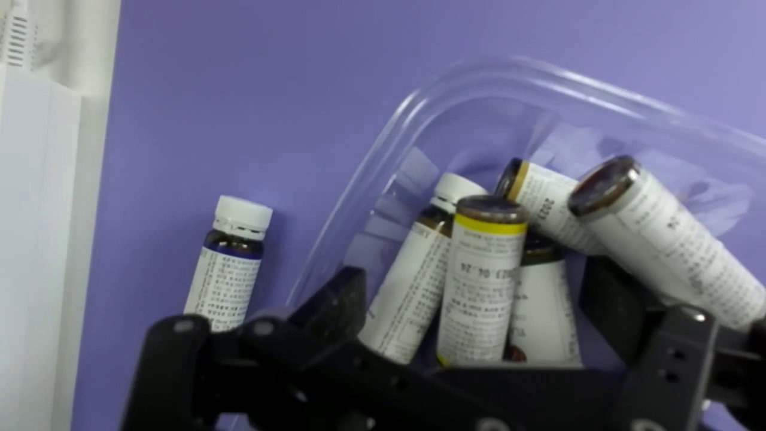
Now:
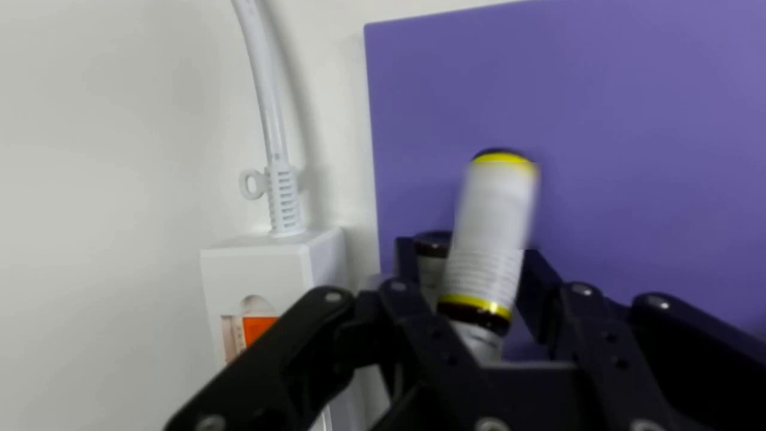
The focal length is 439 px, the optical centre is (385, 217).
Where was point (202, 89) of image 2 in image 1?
out of view
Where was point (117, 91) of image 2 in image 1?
out of view
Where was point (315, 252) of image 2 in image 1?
[18, 78]
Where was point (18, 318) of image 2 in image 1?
out of view
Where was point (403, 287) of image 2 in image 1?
on the gripper
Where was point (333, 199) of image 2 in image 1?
[79, 68]
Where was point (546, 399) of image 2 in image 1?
on the gripper
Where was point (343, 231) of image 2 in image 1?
[82, 98]
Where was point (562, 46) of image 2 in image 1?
out of view
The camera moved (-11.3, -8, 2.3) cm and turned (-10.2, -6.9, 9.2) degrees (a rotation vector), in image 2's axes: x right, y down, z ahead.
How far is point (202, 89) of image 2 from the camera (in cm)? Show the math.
In image 1: out of view, so can't triangulate
Depth ~ 20.3 cm
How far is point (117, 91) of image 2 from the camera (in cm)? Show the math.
In image 1: out of view, so can't triangulate
Depth ~ 21.4 cm
